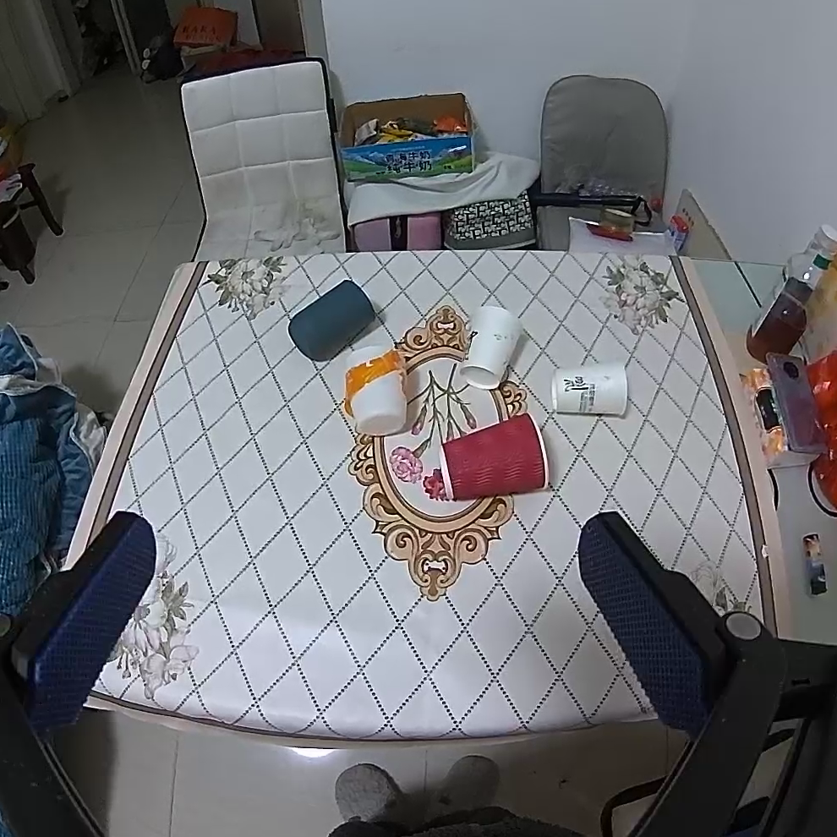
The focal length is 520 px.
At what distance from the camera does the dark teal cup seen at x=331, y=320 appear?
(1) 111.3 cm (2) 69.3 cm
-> 2
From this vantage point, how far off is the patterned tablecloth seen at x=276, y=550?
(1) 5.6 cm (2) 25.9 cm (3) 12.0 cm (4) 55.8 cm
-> 4
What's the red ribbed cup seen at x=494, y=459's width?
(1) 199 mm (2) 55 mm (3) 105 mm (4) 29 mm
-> 3
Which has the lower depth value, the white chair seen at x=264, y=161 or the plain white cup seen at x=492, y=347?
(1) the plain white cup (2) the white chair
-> 1
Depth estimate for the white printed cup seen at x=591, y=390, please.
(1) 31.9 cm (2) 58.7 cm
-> 2
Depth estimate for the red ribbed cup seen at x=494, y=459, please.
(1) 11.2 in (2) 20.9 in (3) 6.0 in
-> 2
